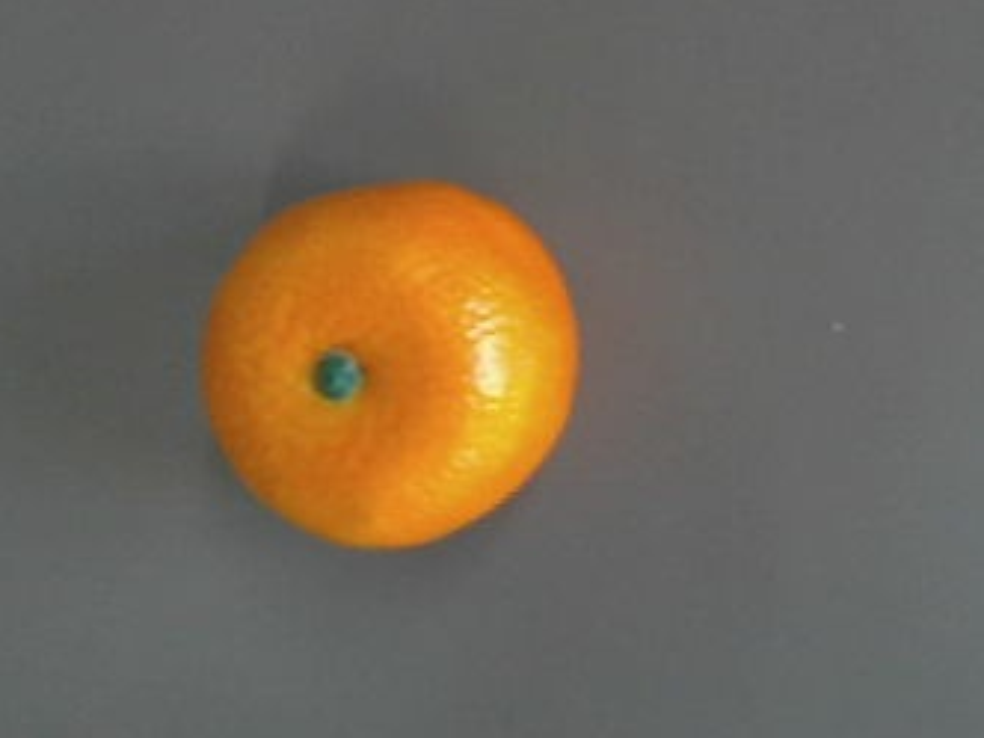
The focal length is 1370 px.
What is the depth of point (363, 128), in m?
0.31
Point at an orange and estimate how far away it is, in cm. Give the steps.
Location: (392, 366)
Edges: (203, 364), (579, 364)
Span in pixels = 579 - 203 = 376 px
Physical span ~ 7.2 cm
Depth = focal length * physical span / span in pixels = 1370 * 7.2 / 376 = 26.2 cm
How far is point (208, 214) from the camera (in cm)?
31.3
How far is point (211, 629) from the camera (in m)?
0.31
